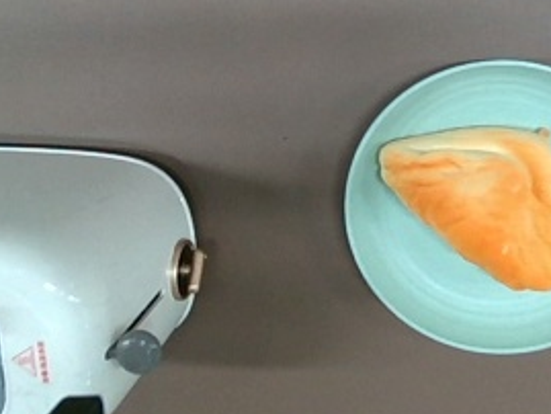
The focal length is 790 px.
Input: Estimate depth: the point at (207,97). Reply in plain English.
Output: The camera is 53.7 cm from the point at (207,97).
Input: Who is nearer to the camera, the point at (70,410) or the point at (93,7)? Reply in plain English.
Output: The point at (70,410) is nearer the lens.
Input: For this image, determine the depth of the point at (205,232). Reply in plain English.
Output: About 57.2 cm.
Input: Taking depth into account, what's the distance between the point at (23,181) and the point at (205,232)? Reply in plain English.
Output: Approximately 12.8 cm.
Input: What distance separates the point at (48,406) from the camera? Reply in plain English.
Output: The depth is 44.2 cm.
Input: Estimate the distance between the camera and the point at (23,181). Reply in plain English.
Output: Approximately 50.2 cm.
